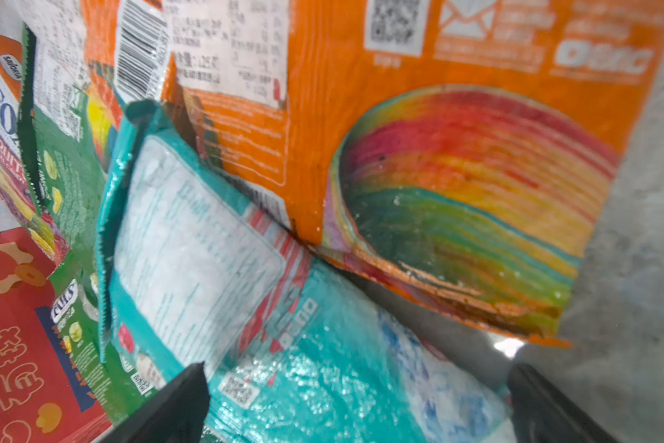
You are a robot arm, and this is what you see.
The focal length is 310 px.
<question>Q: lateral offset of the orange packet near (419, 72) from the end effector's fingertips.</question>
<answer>Right by 0.5 inches.</answer>
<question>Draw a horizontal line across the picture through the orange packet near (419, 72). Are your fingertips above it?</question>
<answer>No.</answer>
